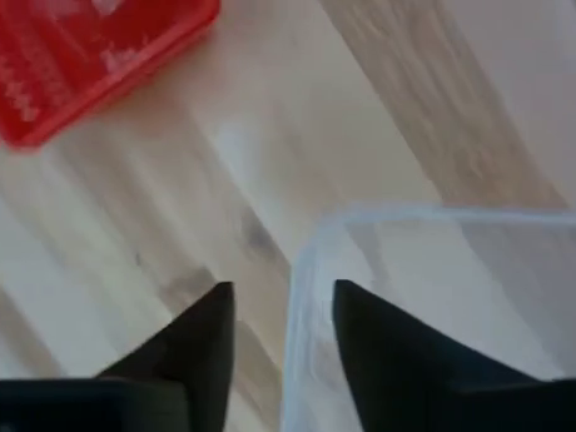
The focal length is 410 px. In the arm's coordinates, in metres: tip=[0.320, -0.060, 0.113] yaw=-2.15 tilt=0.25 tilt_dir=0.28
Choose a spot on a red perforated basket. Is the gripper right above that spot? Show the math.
Red perforated basket: pixel (48, 56)
Going straight down, the gripper lands at: (306, 223)
Offset right in the picture: about -0.143 m
Offset up in the picture: about 0.092 m
Picture right, in the arm's axes = (cos(yaw), sin(yaw)) = (cos(-2.15), sin(-2.15)) = (-0.547, -0.837)
Picture up, in the arm's axes = (-sin(yaw), cos(yaw)) = (0.837, -0.547)
Move = offset right * picture right + offset up * picture up = -0.143 * (-0.547, -0.837) + 0.092 * (0.837, -0.547) = (0.155, 0.069) m
Goal = tip + move = (0.320, -0.060) + (0.155, 0.069) = (0.475, 0.009) m
Distance to move = sqrt(0.155^2 + 0.069^2) = 0.170 m
Lined up (within 0.02 m)? 0.170 >= 0.02, so no
